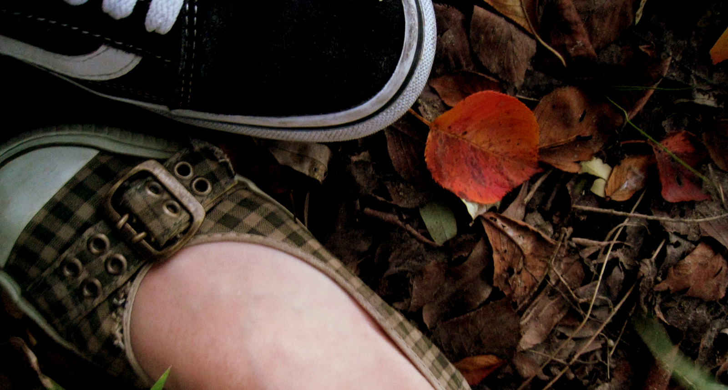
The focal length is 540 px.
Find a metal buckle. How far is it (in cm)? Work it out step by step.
Pixel: (174, 194)
Opposite edges: (121, 178), (189, 240)
Apparent size = √((189 − 121)² + (240 − 178)²) = 92 px
Actual size ≈ 3.1 cm
Depth = focal length × actual size / apparent size = 540 × 3.1 / 92 = 18.2 cm
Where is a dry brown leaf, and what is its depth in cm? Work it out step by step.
Pixel: (525, 257)
Opposite edges: (481, 220), (572, 286)
Apparent size = √((572 − 481)² + (286 − 220)²) = 112 px
Actual size ≈ 4.7 cm
Depth = focal length × actual size / apparent size = 540 × 4.7 / 112 = 22.7 cm
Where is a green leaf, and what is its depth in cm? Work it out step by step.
Pixel: (439, 221)
Opposite edges: (429, 203), (449, 239)
Apparent size = √((449 − 429)² + (239 − 203)²) = 41 px
Actual size ≈ 1.7 cm
Depth = focal length × actual size / apparent size = 540 × 1.7 / 41 = 22.4 cm
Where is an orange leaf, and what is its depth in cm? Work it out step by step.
Pixel: (482, 146)
Opposite edges: (433, 177), (533, 117)
Apparent size = √((533 − 433)² + (177 − 117)²) = 117 px
Actual size ≈ 4.7 cm
Depth = focal length × actual size / apparent size = 540 × 4.7 / 117 = 21.7 cm
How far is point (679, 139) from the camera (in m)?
0.23
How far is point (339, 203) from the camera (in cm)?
22.3
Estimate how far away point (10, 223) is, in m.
0.18
